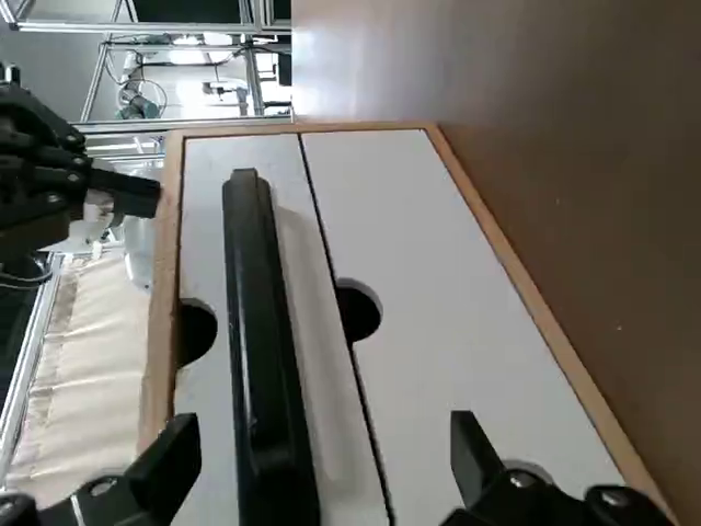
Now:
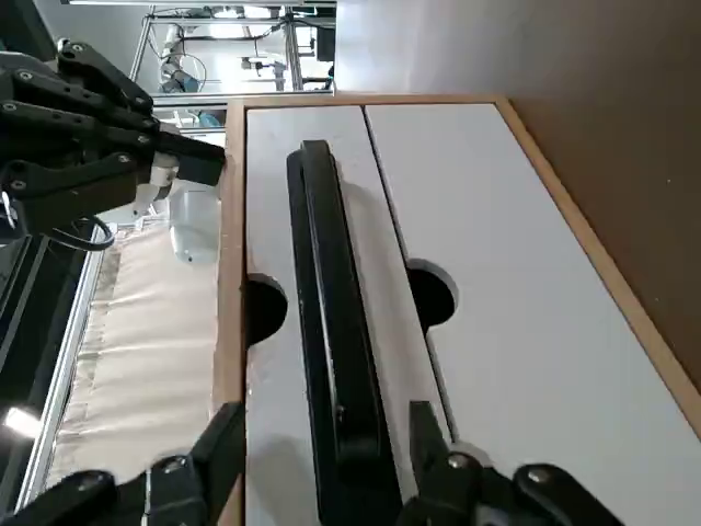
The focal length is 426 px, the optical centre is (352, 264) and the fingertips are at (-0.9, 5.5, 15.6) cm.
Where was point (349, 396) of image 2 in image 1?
[263, 408]
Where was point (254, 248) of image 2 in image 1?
[187, 273]
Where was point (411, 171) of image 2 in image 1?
[342, 195]
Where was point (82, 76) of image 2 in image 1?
[10, 116]
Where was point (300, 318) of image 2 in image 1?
[229, 338]
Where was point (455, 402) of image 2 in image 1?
[375, 410]
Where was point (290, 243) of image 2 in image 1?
[223, 267]
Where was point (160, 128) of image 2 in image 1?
[92, 165]
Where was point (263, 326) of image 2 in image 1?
[193, 348]
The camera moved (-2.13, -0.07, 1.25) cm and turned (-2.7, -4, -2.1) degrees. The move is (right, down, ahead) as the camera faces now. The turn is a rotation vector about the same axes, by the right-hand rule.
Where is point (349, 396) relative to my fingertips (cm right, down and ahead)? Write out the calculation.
In image 1: (263, 408)
Lens distortion: small
With the camera's turn undone = (263, 408) rotated by (2.7, 4, 2.1) degrees = (290, 382)
Disparity in x = 290 − 349 = -59 px
Pixels from centre = 290 − 352 = -62 px
Depth = (focal length × move right − pixels from centre × move ahead) / disparity = (426 × (-2.13) − (-62) × 1.25) / (-59) = (-907.38 − (-77.5)) / (-59) = -829.88 / (-59) = 14.1 cm
Right of the camera = (x − centre x) × depth / focal length = (349 − 352) × 14.1 / 426 = -0.1 cm
Down from the camera = (y − centre y) × depth / focal length = (396 − 264) × 14.1 / 426 = 4.4 cm
From the fingertips = (right, down, depth) − fingertips = (-0.1, 4.4, 14.1) − (-0.9, 5.5, 15.6) = (0.8, -1.1, -1.5) cm
Between the fingers? maybe
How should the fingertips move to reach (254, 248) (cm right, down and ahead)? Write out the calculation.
In image 1: (187, 273)
Lens distortion: small
With the camera's turn undone = (187, 273) rotated by (2.7, 4, 2.1) degrees = (220, 248)
Disparity in x = 220 − 254 = -34 px
Pixels from centre = 220 − 352 = -132 px
Depth = (focal length × move right − pixels from centre × move ahead) / disparity = (426 × (-2.13) − (-132) × 1.25) / (-34) = (-907.38 − (-165)) / (-34) = -742.38 / (-34) = 21.8 cm
Right of the camera = (x − centre x) × depth / focal length = (254 − 352) × 21.8 / 426 = -5.0 cm
Down from the camera = (y − centre y) × depth / focal length = (248 − 264) × 21.8 / 426 = -0.8 cm
From the fingertips = (right, down, depth) − fingertips = (-5.0, -0.8, 21.8) − (-0.9, 5.5, 15.6) = (-4.1, -6.3, 6.2) cm
Between the fingers? no
